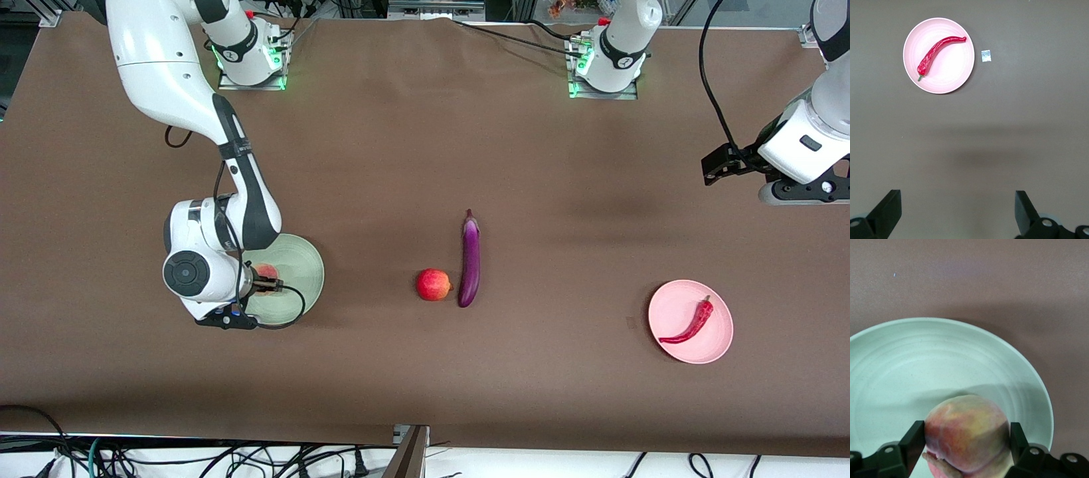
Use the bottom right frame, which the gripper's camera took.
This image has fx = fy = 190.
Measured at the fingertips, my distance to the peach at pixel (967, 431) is 30 mm.
